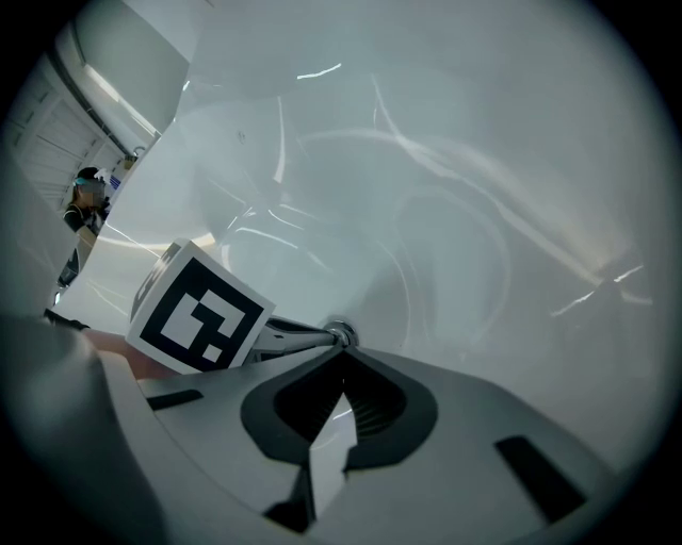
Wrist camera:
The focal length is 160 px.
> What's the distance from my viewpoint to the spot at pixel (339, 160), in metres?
Approximately 0.176 metres.
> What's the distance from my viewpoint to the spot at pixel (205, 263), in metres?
Approximately 0.068 metres.
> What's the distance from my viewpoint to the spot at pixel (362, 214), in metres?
Approximately 0.194 metres.
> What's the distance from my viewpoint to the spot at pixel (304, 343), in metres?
Approximately 0.146 metres.
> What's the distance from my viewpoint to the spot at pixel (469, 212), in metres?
Approximately 0.108 metres.
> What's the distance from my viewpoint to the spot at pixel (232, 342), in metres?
Approximately 0.076 metres.
